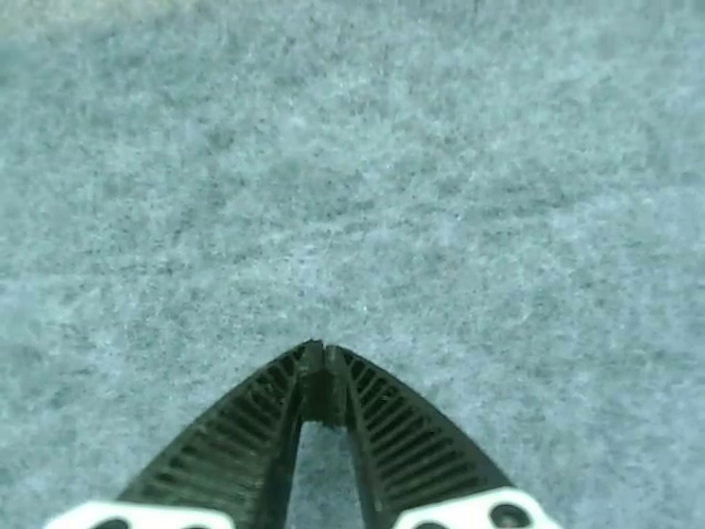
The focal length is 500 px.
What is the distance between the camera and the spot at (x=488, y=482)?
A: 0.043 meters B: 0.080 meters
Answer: B
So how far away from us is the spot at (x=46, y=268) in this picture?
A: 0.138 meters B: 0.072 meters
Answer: A
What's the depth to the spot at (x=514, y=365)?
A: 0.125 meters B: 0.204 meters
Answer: A
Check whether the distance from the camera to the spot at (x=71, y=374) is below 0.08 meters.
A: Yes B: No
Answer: B
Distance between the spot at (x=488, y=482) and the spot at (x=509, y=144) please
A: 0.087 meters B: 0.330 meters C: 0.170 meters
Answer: A
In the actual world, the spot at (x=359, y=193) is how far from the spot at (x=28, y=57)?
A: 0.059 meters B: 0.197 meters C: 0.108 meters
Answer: C
